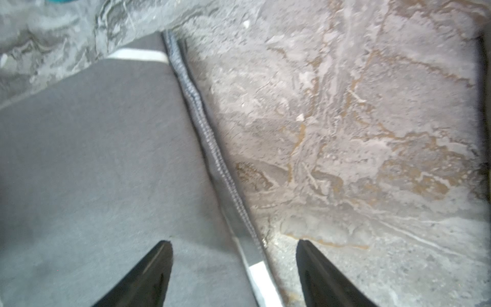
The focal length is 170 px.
I need to move sideways to line up with the grey cloth at x=106, y=188, and the move is 3.8 inches to the left.
Only counting the approach direction, the grey cloth at x=106, y=188 is forward of the fingertip plane by 1.5 inches.
In the gripper frame, the grey cloth at x=106, y=188's up/down displacement from the approach line is 0.4 inches up.
